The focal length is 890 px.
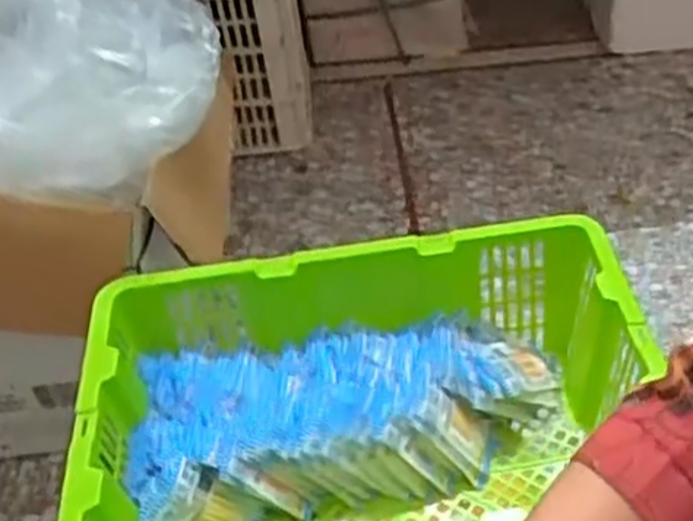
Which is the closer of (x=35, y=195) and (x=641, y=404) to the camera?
(x=641, y=404)

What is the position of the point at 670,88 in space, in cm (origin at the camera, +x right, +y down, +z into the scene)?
(65.5, -34.8, 175.6)

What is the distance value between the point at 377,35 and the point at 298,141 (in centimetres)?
31.7

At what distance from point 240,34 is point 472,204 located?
0.457 m

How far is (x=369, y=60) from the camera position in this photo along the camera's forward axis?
1881 mm

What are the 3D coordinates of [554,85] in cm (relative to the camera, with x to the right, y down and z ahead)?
(43.6, -36.2, 184.3)

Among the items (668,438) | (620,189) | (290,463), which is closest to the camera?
(668,438)

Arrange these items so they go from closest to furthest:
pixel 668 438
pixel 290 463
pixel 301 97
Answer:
pixel 668 438, pixel 290 463, pixel 301 97

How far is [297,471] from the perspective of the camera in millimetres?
809

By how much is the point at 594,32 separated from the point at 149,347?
1.499 meters

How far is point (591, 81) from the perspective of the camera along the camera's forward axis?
6.004 feet

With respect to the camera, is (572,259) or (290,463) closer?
(290,463)

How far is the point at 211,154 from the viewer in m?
1.018

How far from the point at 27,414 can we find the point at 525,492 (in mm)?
599

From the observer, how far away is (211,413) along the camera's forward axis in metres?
0.844

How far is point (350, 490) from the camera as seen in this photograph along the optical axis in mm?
820

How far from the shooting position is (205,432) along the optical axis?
822mm

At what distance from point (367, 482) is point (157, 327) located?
0.810ft

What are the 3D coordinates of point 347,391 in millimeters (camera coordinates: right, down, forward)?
(2, 125, 850)

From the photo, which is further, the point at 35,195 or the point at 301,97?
the point at 301,97

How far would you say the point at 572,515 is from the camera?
332 millimetres

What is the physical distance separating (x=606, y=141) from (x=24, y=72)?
1.069 meters

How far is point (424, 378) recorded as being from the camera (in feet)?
2.712
